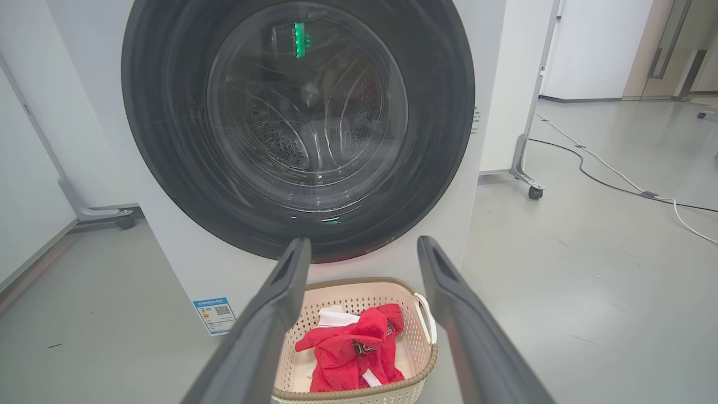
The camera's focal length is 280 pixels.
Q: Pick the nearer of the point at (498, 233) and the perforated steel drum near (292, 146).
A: the perforated steel drum near (292, 146)
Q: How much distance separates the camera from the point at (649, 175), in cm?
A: 127.1 centimeters
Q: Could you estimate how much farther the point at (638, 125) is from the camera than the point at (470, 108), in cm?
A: 167.2 centimeters
